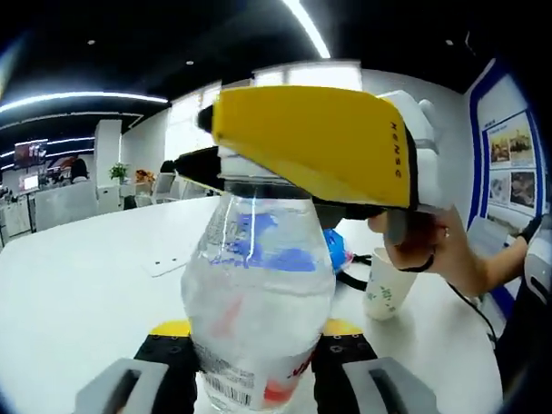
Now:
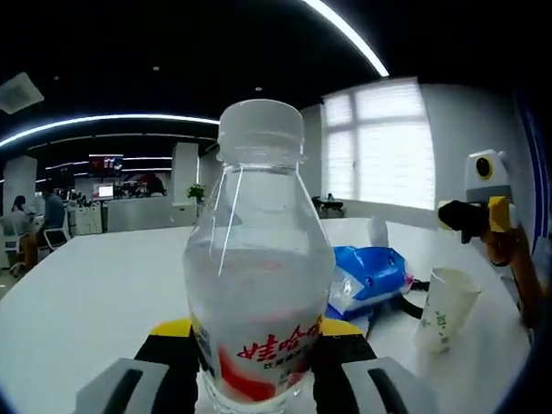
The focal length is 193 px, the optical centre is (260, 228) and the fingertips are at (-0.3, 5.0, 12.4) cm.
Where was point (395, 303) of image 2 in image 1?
[338, 278]
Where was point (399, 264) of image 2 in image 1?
[338, 242]
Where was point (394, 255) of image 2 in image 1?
[333, 234]
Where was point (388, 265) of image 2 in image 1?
[329, 245]
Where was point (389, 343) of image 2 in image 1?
[342, 316]
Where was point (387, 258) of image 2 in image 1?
[328, 238]
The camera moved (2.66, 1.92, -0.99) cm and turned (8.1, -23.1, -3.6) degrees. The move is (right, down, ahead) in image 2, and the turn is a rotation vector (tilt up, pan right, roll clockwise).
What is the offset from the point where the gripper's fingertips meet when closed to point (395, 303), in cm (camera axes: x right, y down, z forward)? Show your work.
In image 1: (338, 278)
Lens distortion: too large to triangulate
Estimated depth: about 22.7 cm
Right of the camera: about 20.8 cm
Down from the camera: about 11.5 cm
Offset = (right, down, depth) - fingertips = (20.8, 11.5, 22.7) - (-0.3, 5.0, 12.4) = (21.1, 6.5, 10.3) cm
Would closing now pinch that exact spot? no
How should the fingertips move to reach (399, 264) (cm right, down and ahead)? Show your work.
In image 1: (338, 242)
Lens distortion: too large to triangulate
Estimated depth: about 22.2 cm
Right of the camera: about 19.9 cm
Down from the camera: about 5.2 cm
Offset = (right, down, depth) - fingertips = (19.9, 5.2, 22.2) - (-0.3, 5.0, 12.4) = (20.2, 0.2, 9.8) cm
Would closing now pinch that exact spot? no
